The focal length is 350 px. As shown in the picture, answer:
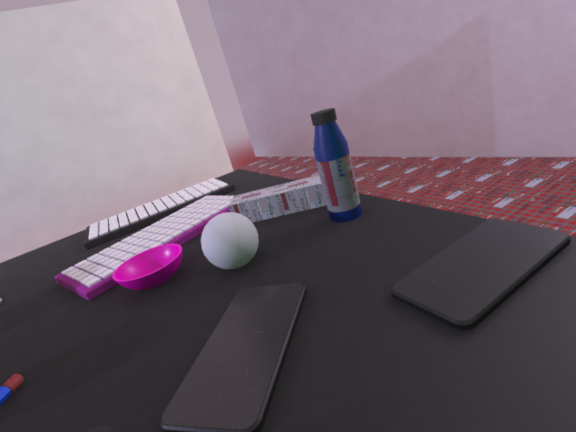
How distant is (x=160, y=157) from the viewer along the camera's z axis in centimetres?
92.1

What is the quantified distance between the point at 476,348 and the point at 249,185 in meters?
0.585

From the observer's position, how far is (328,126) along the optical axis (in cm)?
41.9

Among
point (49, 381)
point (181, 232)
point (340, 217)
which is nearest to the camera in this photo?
point (49, 381)

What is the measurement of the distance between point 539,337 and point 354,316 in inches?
4.84

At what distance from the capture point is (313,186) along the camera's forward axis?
0.517 metres

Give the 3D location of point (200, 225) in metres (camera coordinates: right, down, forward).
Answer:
(-0.139, 0.015, 0.559)

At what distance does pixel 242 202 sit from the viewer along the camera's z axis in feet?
1.749

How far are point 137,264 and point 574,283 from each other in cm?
45.9

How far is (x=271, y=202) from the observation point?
53.0cm

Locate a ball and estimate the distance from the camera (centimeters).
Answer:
[229,240], 38.2 centimeters

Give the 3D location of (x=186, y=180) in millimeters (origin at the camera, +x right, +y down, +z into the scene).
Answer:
(-277, -97, 966)

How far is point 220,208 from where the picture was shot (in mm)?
602

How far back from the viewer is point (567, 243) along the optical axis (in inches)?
11.48

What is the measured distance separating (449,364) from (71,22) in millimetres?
954

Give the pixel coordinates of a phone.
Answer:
[238, 364]

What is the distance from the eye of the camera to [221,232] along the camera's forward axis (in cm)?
38.3

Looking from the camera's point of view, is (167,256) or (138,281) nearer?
(138,281)

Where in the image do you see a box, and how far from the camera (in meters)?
(280, 200), 0.528 meters

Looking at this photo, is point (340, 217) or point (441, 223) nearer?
point (441, 223)
